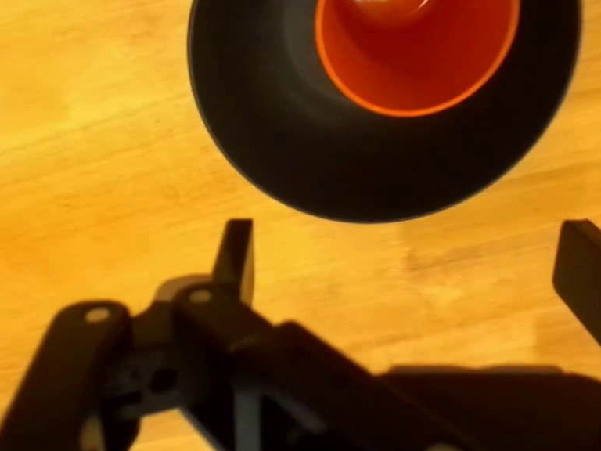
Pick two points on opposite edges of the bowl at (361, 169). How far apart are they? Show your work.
True size ≈ 17.7 cm
Edge pixels: (188, 59), (576, 59)
Size in pixels = 576 − 188 = 388 px
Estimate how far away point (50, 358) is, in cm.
9.5
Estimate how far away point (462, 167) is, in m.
0.302
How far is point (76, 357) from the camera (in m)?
0.096
